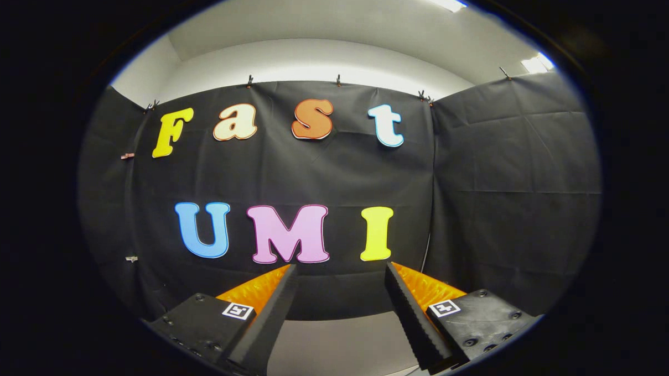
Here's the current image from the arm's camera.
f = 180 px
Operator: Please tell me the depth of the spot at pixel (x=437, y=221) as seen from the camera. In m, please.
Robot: 0.820
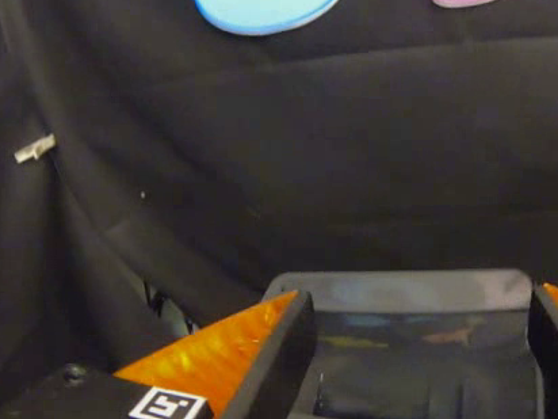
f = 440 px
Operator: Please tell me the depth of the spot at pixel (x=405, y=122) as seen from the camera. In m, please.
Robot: 0.709
